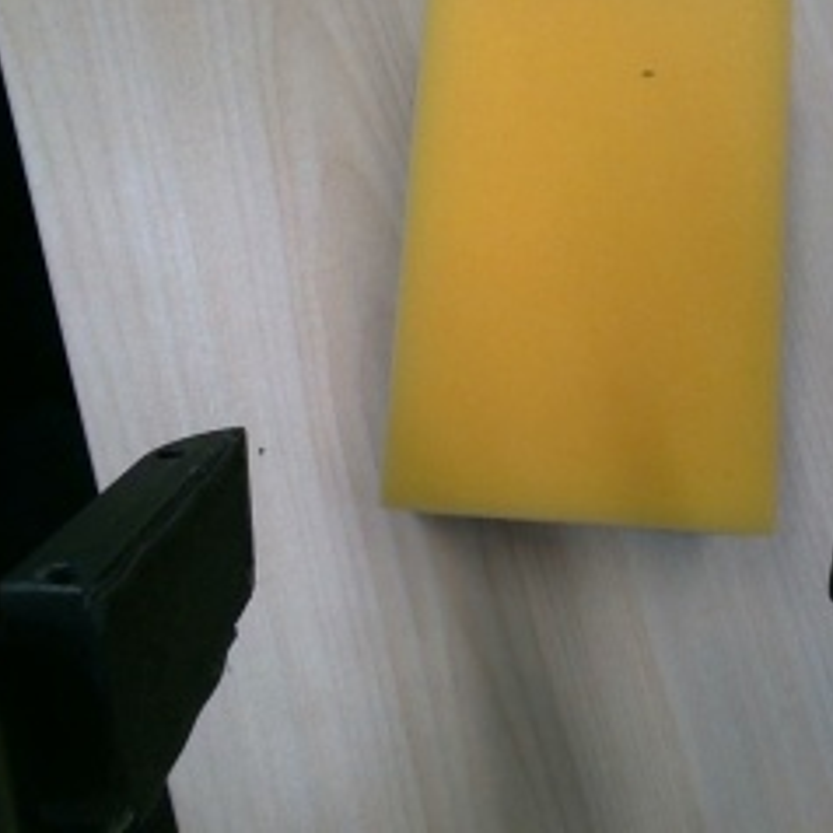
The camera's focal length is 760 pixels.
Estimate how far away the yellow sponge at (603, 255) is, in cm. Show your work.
Physical span ≈ 6.8 cm
Endpoints: (406, 244), (783, 265)
Apparent span = √((783 − 406)² + (265 − 244)²) = 378 px
Depth = focal length × physical span / apparent span = 760 × 6.8 / 378 = 13.7 cm
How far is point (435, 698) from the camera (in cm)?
16.2
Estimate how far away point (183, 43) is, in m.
0.18
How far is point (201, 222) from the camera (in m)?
0.17
